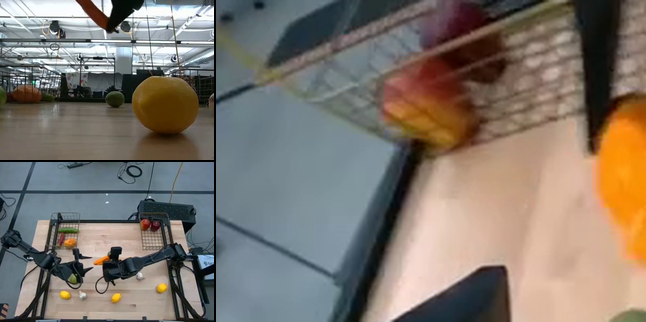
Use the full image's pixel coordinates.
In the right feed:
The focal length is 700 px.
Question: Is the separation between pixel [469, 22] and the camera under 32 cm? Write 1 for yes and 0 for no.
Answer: 0

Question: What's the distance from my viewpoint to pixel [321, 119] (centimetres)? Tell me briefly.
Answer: From the viewpoint of this photo, pixel [321, 119] is 325.7 cm away.

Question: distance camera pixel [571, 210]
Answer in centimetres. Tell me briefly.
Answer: In this image, the depth of pixel [571, 210] is roughly 51.9 cm.

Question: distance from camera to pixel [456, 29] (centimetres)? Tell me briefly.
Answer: Seen from the camera, pixel [456, 29] lies at a depth of 66.0 cm.

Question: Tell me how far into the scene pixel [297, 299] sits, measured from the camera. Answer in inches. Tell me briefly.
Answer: In this image, the depth of pixel [297, 299] is roughly 95.4 in.

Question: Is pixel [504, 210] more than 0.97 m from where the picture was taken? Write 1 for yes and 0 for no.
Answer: 0

